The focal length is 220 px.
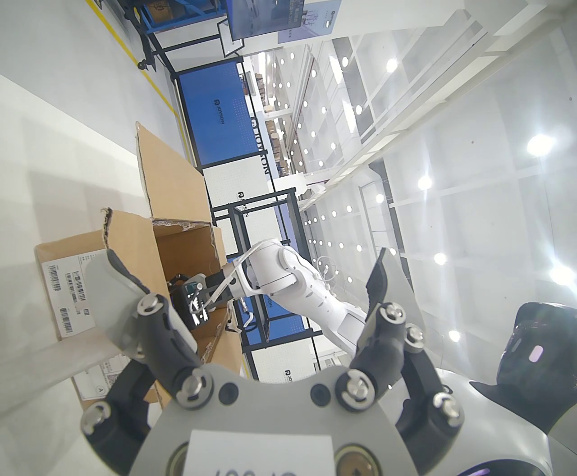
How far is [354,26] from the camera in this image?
3145 millimetres

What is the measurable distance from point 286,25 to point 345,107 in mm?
3609

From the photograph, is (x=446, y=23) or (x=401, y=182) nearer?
(x=446, y=23)

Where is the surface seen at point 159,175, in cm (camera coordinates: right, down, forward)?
(-16.3, -9.4, 29.9)

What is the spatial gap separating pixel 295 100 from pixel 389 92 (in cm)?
234.9

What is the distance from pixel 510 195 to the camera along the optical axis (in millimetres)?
3037

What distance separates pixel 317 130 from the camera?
6.460 meters

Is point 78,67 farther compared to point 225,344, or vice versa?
point 78,67

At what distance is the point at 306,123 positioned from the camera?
6.386 metres

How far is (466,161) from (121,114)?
507.2 cm

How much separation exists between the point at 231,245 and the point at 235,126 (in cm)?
186.9

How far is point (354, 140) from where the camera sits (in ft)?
18.957

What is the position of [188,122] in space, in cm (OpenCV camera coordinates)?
(-135.9, -186.6, 329.7)

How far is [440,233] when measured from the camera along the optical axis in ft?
14.565

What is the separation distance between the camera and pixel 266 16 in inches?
86.87

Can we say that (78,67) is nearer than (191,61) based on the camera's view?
Yes

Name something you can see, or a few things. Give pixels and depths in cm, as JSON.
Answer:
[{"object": "box", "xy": [181, 217], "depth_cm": 35.2}]

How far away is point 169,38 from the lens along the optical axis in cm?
264.9
